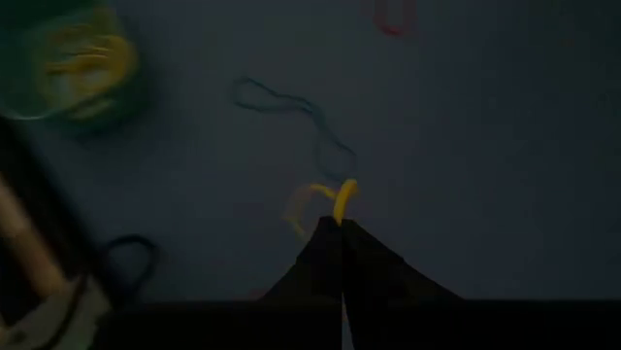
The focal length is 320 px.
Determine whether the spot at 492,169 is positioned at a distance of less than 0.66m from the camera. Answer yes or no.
Yes
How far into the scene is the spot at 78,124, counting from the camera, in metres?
0.287m
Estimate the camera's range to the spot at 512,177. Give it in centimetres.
29.6cm
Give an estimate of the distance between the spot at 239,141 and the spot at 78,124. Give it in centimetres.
14.8cm
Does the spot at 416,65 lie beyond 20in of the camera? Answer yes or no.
No
